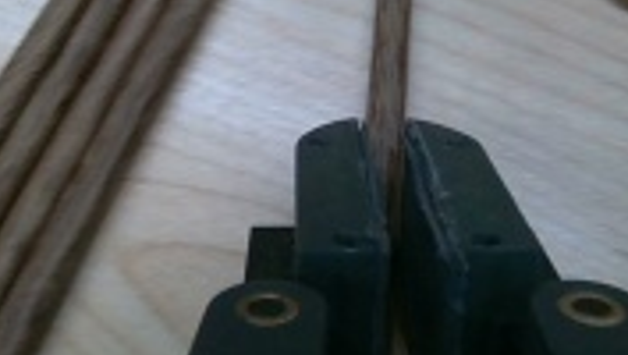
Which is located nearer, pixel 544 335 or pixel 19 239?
pixel 544 335

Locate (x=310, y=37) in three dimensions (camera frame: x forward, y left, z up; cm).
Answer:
(12.4, 0.1, 2.3)

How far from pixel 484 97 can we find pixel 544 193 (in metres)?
0.02

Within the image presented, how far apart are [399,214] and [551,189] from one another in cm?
3.3

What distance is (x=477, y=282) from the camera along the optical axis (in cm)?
7.3

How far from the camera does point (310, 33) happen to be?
0.12 meters

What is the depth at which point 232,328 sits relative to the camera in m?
0.07

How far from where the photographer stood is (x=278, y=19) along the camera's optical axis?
12.5cm

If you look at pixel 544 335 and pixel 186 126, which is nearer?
pixel 544 335

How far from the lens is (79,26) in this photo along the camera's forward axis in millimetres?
123

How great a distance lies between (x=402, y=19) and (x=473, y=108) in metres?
0.02

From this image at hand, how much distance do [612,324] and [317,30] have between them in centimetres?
7.2

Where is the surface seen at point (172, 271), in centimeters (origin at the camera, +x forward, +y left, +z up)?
(11.7, 2.1, -1.4)

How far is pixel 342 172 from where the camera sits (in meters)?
0.09

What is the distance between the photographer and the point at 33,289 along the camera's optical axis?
11.4 centimetres

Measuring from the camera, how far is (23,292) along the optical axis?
0.373 feet

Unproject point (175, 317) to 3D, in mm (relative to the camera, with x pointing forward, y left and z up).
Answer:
(116, 21, -21)

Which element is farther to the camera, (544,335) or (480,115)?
(480,115)

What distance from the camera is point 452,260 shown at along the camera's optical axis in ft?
0.24

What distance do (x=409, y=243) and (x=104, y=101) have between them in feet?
0.19

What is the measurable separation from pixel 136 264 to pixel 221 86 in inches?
1.21
